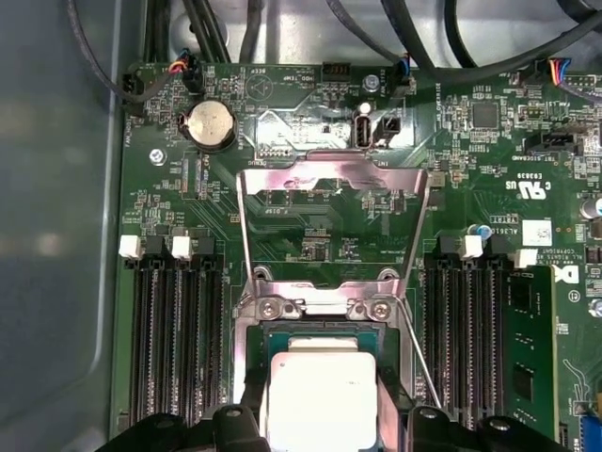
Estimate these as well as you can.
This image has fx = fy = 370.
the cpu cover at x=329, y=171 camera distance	16 centimeters.
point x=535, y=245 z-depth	16 centimeters.
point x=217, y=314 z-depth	16 centimeters.
